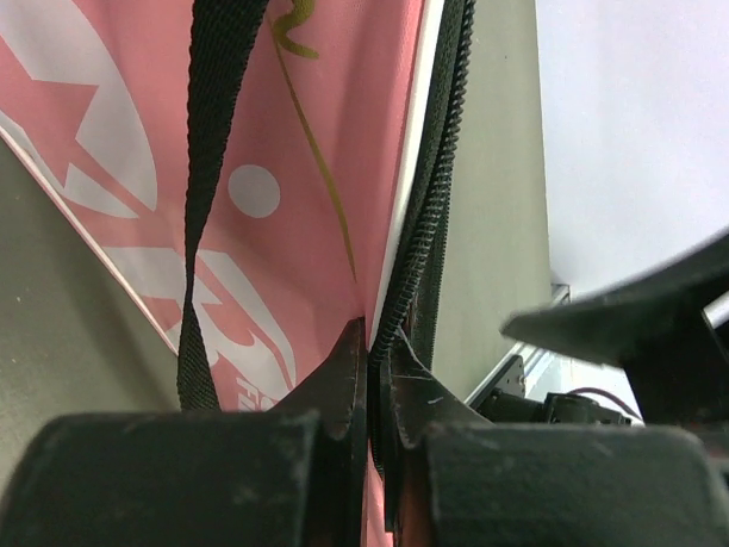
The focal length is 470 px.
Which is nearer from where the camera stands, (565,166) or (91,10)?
(91,10)

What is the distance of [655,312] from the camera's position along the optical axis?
0.689 feet

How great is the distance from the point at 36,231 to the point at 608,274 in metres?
0.74

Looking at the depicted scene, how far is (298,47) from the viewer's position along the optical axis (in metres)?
0.12

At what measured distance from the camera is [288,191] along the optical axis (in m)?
0.15

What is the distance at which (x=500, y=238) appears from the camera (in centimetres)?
57.8

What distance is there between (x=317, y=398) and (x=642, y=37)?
70.1 centimetres

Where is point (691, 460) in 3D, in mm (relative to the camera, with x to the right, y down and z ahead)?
(23, 13, 31)

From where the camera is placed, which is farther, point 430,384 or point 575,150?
point 575,150

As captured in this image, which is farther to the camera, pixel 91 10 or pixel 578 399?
pixel 578 399

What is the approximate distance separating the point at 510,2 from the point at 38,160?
0.54m

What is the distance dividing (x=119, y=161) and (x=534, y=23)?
1.880 ft

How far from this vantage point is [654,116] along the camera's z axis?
0.61m

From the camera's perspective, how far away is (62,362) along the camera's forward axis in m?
0.22

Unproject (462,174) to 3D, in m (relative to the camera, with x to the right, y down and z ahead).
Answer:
(0.105, -0.105, 0.494)

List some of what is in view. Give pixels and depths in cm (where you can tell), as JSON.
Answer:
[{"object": "black strap", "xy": [199, 192]}, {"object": "black zipper", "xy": [436, 188], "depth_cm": 10.2}]

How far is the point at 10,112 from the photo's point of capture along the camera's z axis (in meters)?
0.20

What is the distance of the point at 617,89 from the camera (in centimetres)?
62.4
